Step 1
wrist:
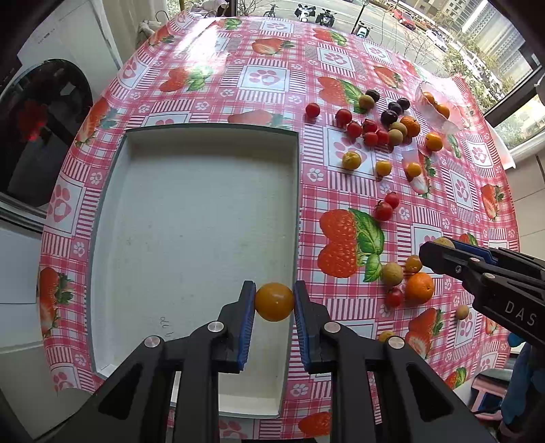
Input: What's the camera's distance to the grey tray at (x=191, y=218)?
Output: It's 8.1 inches away.
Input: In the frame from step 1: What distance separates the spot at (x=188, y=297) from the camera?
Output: 7.4 inches, roughly.
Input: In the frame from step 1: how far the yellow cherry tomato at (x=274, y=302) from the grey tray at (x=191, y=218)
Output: It's about 5.5 inches.
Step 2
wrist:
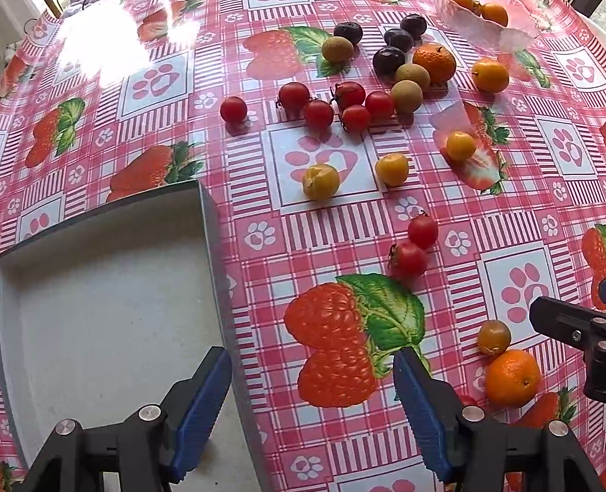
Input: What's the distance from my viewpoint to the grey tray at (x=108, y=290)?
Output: Around 7.2 inches.
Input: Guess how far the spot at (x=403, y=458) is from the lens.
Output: That's 6.1 inches.
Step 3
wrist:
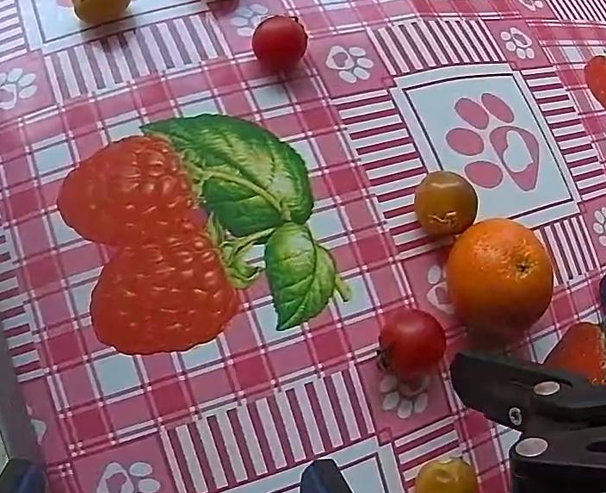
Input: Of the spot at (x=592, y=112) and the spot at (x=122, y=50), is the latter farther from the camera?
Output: no
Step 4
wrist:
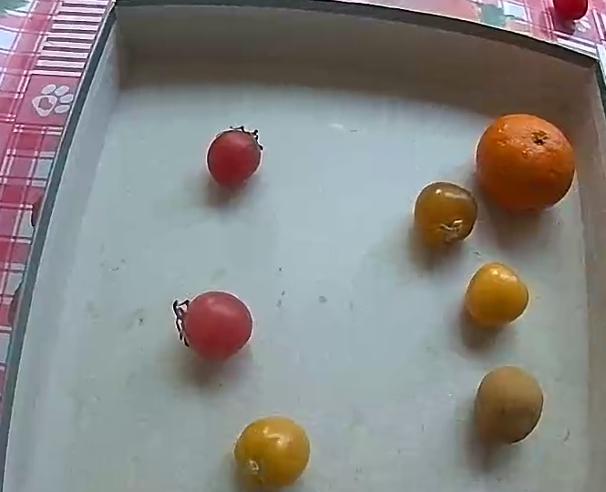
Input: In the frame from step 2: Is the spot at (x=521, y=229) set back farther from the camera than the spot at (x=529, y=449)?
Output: yes
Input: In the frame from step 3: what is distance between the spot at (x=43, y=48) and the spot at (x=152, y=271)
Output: Straight line: 4.0 inches.
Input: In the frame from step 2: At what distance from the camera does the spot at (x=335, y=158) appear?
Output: It's roughly 8.2 inches from the lens.
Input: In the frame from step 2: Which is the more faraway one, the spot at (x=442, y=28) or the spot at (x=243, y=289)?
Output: That would be the spot at (x=442, y=28).
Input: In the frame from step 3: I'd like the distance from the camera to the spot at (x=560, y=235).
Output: Roughly 8.2 inches from the viewpoint.
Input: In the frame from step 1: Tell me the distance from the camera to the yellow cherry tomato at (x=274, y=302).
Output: Roughly 4.3 inches.
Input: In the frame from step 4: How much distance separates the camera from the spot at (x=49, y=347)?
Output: Close to 7.4 inches.
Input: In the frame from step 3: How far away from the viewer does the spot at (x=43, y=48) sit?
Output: 7.1 inches or so.
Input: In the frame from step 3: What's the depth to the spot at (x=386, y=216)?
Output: It's about 7.5 inches away.
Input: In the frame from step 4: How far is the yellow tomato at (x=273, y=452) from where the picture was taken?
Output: Approximately 6.4 inches.
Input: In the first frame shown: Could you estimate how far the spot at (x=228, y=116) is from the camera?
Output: Its depth is about 9.5 inches.
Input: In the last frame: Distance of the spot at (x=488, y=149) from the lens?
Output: The spot at (x=488, y=149) sits about 8.0 inches away.
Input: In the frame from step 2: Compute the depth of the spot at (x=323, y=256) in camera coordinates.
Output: The spot at (x=323, y=256) sits about 7.5 inches away.
